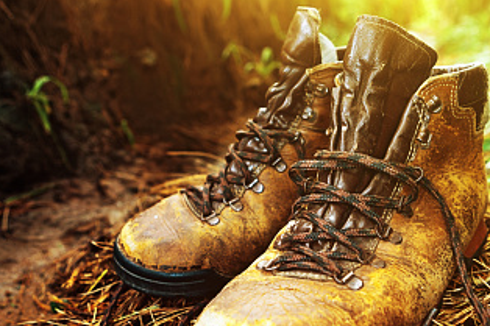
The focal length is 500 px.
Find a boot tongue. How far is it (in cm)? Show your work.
Position in the image: (373, 105)
Edge pixels: (342, 228), (394, 24)
Size in the image = sqrt((394 - 342)^2 + (228 - 24)^2) = 211 px
Actual size: about 13.0 cm
Distance from the camera = focal length * actual size / size in the image = 500 * 13.0 / 211 = 30.8 cm
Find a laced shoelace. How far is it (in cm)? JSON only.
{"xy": [381, 230], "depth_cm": 30.8}
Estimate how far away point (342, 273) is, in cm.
28.7
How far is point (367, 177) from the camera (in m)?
0.316
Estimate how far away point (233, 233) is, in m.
0.366
